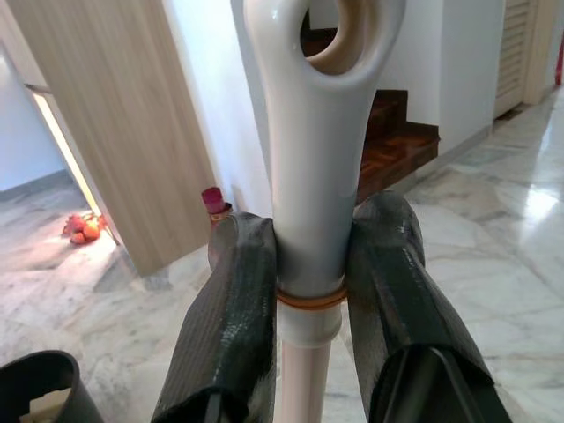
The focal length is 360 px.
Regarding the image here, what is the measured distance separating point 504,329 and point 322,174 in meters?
1.117

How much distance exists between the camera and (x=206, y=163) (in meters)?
1.461

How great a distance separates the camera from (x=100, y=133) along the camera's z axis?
1.193 metres

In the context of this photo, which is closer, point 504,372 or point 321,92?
point 321,92

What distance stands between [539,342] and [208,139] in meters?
1.233

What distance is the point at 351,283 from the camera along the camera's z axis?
0.290 ft

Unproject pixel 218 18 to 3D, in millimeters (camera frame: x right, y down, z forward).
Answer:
(-187, -542, 1001)

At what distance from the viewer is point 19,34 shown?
1027mm

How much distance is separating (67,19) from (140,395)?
110.2cm

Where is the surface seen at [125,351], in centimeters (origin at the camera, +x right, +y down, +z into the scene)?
(-51.1, 45.2, 114.6)

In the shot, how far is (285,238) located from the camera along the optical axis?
0.288 feet

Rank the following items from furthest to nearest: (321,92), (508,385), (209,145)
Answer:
(209,145), (508,385), (321,92)

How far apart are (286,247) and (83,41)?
127.5cm

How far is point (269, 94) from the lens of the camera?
75 millimetres

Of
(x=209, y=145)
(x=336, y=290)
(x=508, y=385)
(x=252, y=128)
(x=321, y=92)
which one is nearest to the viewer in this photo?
(x=321, y=92)

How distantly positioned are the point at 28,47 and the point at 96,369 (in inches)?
38.33

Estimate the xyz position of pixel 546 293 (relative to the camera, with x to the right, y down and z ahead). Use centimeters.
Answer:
(76.5, 24.3, 103.6)

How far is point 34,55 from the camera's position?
3.365 ft

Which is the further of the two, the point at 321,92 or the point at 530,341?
the point at 530,341

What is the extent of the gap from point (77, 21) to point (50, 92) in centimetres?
22.7

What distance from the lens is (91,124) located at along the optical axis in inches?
45.96

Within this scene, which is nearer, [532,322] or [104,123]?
[532,322]

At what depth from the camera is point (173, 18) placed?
1.179 m
